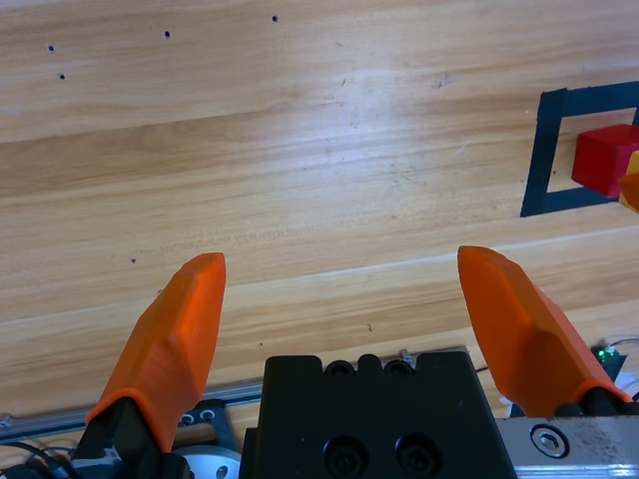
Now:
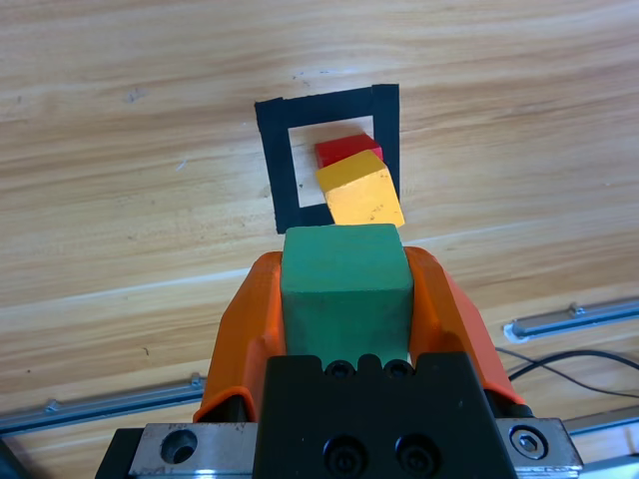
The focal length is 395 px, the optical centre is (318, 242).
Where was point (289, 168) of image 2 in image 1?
[550, 155]
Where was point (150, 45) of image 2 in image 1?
[472, 35]
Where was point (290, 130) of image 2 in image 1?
[563, 119]
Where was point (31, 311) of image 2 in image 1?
[282, 286]
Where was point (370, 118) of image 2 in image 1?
[634, 109]
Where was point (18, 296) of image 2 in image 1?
[276, 272]
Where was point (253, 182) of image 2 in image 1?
[515, 167]
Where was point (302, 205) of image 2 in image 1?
[549, 190]
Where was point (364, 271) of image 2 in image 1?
out of view
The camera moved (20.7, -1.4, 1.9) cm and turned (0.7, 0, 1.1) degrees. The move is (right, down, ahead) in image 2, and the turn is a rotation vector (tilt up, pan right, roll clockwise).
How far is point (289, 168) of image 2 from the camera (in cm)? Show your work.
Match in image 1: (550, 155)
Lens distortion: small
Corrected for the turn = (550, 155) rotated by (-0.7, 0, -1.1) degrees = (548, 156)
Parallax in x = 548 - 289 = 259 px
Pixels from centre = 548 - 318 = 230 px
Depth = (focal length · move right - pixels from centre · move ahead) / parallax = (395 · 20.7 - 230 · 1.9) / 259 = (8176.5 - 437) / 259 = 7739.5 / 259 = 29.9 cm
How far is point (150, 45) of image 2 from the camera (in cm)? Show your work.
Match in image 1: (472, 35)
Lens distortion: small
Corrected for the turn = (472, 35) rotated by (-0.7, 0, -1.1) degrees = (467, 38)
Parallax in x = 467 - 150 = 317 px
Pixels from centre = 467 - 318 = 149 px
Depth = (focal length · move right - pixels from centre · move ahead) / parallax = (395 · 20.7 - 149 · 1.9) / 317 = (8176.5 - 283.1) / 317 = 7893.4 / 317 = 24.9 cm
